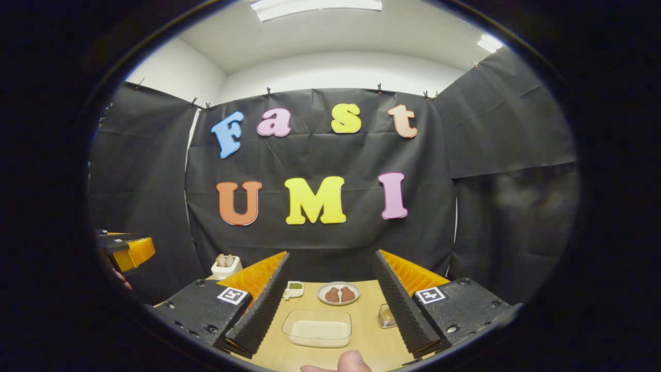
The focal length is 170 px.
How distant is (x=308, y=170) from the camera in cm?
102.0

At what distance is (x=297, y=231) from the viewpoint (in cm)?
96.6

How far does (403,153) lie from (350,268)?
93.1 centimetres

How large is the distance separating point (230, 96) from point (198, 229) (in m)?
1.423

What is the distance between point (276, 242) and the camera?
94.2 cm

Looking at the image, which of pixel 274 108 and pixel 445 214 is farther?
pixel 274 108

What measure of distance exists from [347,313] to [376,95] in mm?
1611

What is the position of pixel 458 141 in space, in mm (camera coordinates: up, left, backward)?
(386, -912, -876)

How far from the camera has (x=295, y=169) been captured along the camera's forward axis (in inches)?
40.16

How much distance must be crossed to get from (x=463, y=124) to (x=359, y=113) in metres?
0.783

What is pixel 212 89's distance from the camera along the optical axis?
112.4 cm

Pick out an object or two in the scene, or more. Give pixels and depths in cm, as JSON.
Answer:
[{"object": "round plate", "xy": [339, 293], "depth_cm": 66.2}]

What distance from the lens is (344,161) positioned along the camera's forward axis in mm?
1039

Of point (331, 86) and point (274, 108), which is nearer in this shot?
point (274, 108)

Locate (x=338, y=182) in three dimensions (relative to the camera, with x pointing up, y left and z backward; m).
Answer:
(0.048, -0.047, -1.023)

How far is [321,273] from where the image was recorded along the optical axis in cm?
93.3

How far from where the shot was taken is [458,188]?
0.907 m

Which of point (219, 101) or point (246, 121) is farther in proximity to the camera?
point (219, 101)
